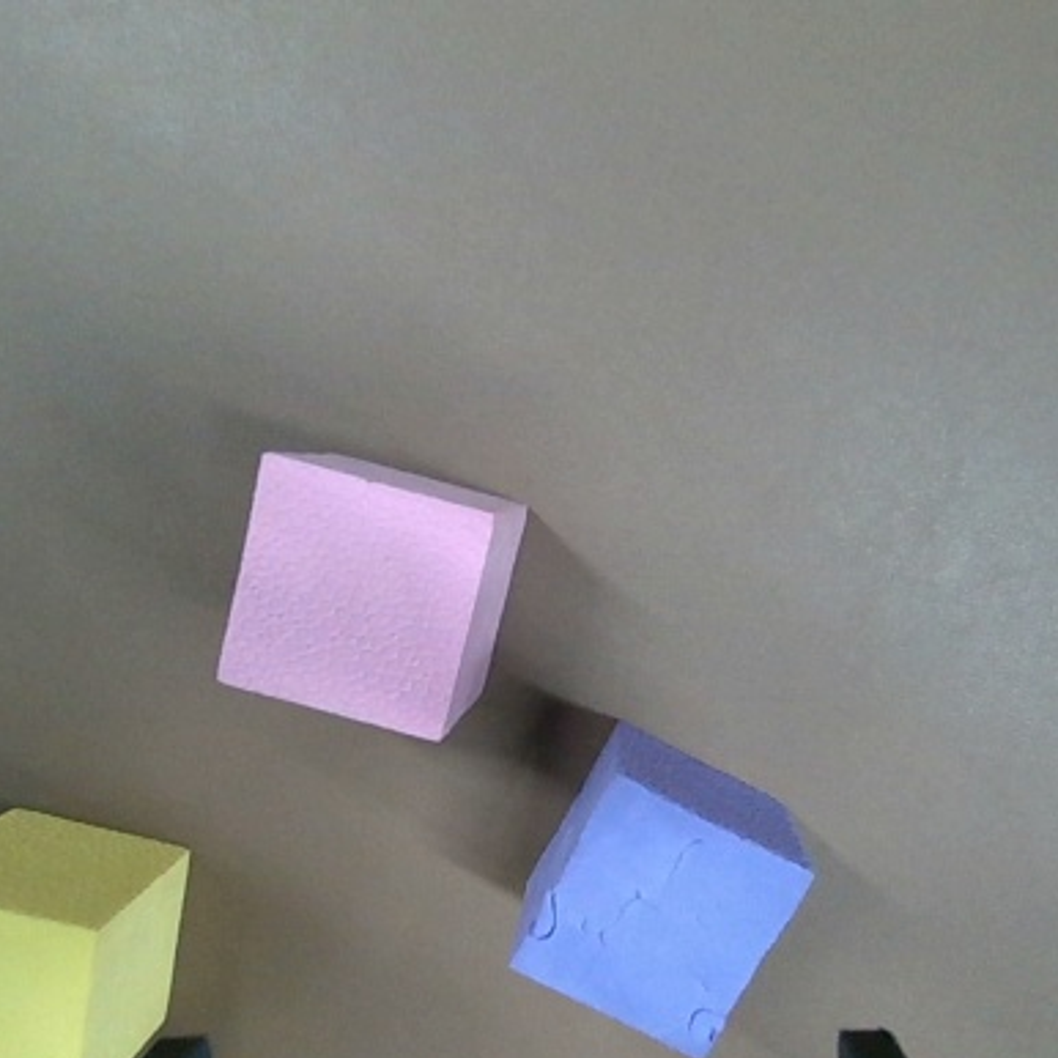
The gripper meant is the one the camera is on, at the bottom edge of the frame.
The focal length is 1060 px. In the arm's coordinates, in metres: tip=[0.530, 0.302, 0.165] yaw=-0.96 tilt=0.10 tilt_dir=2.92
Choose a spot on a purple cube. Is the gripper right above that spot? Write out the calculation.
Purple cube: pixel (661, 894)
Spot straight below the gripper: (584, 805)
Gap right in the picture ~ 0.021 m
Gap up in the picture ~ -0.021 m
Picture right, in the arm's axes = (cos(yaw), sin(yaw)) = (cos(-0.96), sin(-0.96)) = (0.574, -0.819)
Picture up, in the arm's axes = (-sin(yaw), cos(yaw)) = (0.819, 0.574)
Move = gap right * picture right + gap up * picture up = 0.021 * (0.574, -0.819) + (-0.021) * (0.819, 0.574) = (-0.005, -0.029) m
Goal = tip + move = (0.530, 0.302) + (-0.005, -0.029) = (0.525, 0.273) m
Length of the move = sqrt((-0.005)**2 + (-0.029)**2) = 0.029 m
Lined up (within 0.02 m)? 0.029 >= 0.02, so no
